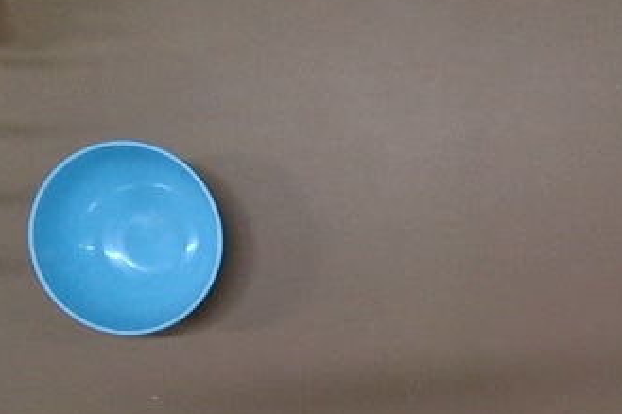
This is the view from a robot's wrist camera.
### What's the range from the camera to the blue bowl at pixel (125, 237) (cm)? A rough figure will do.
54 centimetres.

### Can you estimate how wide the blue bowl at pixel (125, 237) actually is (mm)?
129 millimetres.

